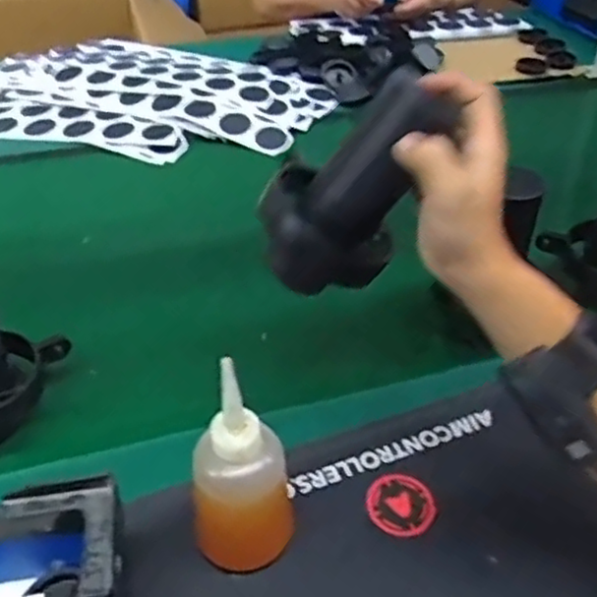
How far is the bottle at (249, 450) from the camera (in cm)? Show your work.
Edges: (230, 357), (241, 572)
Real size ~ 13.5 cm
Size in the image = sqrt((241 - 230)**2 + (572 - 357)**2) = 215 px
Focal length ~ 680 px
Depth = focal length * real size / size in the image = 680 * 13.5 / 215 = 42.7 cm
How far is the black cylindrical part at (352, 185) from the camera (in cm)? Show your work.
Edges: (447, 94), (293, 291)
Real size ~ 16.7 cm
Size in the image = sqrt((447 - 293)**2 + (291 - 94)**2) = 250 px
Depth = focal length * real size / size in the image = 680 * 16.7 / 250 = 45.4 cm
